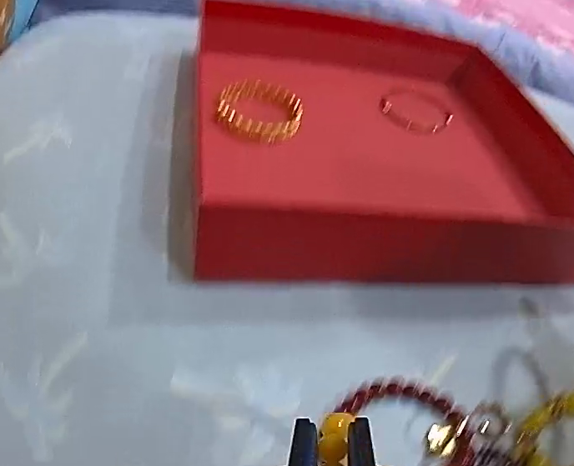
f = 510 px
Let me know the depth of the surface at (264, 122). Answer in cm.
Answer:
33.2
Need depth of the surface at (54, 206) from the camera. Answer in cm.
Answer:
24.7
the depth at the surface at (66, 443)? Answer in cm.
Answer:
16.5
